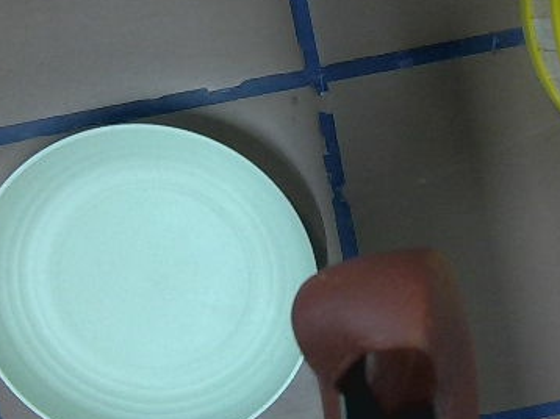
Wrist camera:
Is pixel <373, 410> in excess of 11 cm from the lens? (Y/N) Y
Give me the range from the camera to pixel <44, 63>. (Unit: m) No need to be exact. Maybe 0.42 m.
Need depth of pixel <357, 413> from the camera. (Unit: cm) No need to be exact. Roughly 15 cm.
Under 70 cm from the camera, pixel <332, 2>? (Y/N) Y
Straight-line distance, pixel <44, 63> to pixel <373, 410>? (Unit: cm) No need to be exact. roughly 33 cm
